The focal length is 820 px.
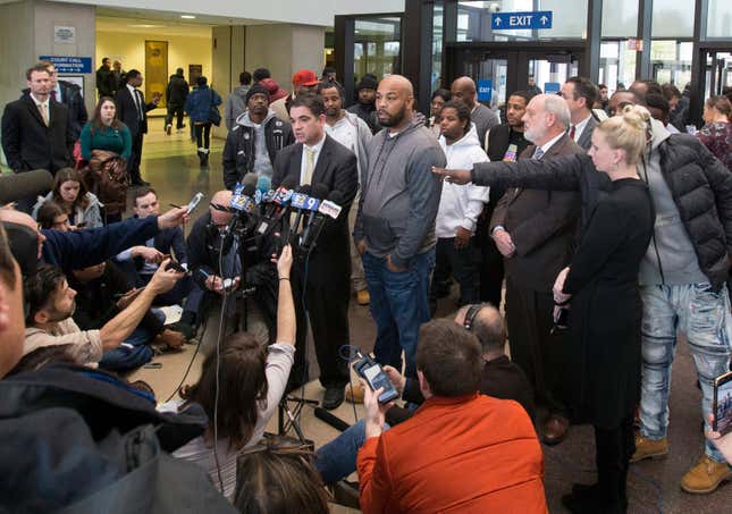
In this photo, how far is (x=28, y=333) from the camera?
3.31m

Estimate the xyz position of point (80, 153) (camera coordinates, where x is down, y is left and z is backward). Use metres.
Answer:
(-1.11, 3.09, -8.80)

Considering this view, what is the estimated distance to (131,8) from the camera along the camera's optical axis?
13664 millimetres

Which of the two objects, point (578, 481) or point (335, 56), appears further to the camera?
point (335, 56)

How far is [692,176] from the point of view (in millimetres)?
3412

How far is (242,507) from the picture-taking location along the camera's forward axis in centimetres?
219

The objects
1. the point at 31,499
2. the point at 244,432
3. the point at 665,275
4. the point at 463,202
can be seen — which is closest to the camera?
the point at 31,499

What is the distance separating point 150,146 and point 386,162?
14.5 m

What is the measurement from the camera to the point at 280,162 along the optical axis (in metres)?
4.53

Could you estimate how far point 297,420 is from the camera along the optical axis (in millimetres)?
4266

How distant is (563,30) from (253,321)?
268 inches

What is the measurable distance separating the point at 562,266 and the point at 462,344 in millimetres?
1673

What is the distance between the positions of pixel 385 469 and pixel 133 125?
417 inches

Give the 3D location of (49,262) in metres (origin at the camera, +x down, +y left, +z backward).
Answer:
(0.03, 1.40, -3.61)

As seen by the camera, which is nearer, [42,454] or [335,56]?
[42,454]

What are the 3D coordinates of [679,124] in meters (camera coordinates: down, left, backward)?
(-1.56, -3.69, -9.59)

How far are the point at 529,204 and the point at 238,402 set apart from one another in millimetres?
2012

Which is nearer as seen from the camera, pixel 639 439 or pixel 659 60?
pixel 639 439

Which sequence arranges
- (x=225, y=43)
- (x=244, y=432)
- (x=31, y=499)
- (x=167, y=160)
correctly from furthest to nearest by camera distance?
(x=225, y=43) → (x=167, y=160) → (x=244, y=432) → (x=31, y=499)

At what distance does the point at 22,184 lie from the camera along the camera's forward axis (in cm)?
255

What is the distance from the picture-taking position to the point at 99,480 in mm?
892

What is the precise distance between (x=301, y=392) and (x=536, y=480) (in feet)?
8.38

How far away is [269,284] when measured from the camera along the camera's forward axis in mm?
4441
